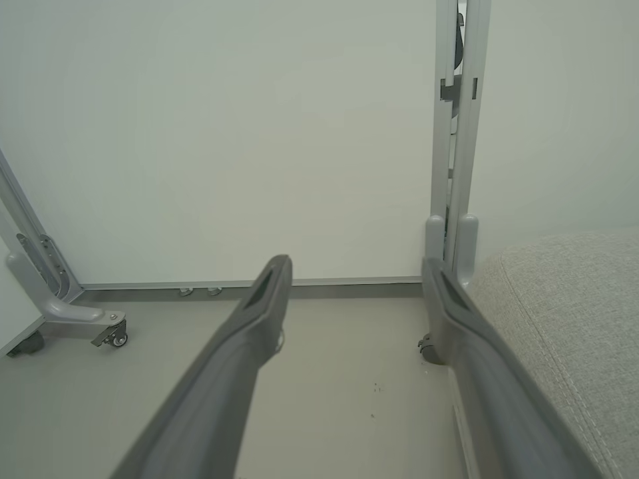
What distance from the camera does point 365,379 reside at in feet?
2.189

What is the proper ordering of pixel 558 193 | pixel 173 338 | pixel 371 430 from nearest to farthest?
pixel 371 430 < pixel 558 193 < pixel 173 338

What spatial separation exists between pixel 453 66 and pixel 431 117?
0.305ft

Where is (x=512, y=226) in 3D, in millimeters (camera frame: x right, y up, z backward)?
(443, 31, -714)

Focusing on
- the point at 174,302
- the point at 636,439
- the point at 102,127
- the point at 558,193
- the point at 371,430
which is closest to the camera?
the point at 636,439

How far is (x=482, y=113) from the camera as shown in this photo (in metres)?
0.621

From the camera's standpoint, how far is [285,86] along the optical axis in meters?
0.663

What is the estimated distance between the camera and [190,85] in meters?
0.689

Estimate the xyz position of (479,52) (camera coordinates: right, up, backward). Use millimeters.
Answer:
(287, 336, -578)

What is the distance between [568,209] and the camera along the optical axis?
67.2 cm

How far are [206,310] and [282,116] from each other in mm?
587

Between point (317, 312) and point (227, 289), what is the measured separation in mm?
324

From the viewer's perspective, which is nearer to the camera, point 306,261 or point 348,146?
point 348,146

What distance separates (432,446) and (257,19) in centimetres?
82.4

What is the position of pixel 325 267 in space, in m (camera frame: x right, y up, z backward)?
(0.018, -0.074, -0.849)

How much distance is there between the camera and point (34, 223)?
35.89 inches

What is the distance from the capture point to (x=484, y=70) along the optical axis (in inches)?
23.13

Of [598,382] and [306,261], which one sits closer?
[598,382]

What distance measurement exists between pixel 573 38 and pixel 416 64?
0.888 ft

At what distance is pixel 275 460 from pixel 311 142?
0.618 metres

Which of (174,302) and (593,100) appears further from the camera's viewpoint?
(174,302)

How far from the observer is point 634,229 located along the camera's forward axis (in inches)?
14.39

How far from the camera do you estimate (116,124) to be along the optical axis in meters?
0.753
